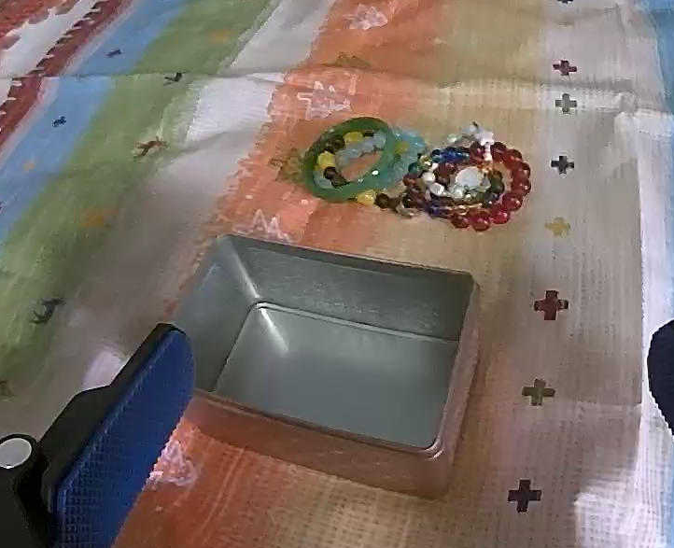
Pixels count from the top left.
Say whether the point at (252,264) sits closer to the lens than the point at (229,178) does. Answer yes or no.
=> yes
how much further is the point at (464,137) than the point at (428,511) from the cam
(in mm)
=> 142
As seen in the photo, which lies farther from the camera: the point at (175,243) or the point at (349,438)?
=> point at (175,243)
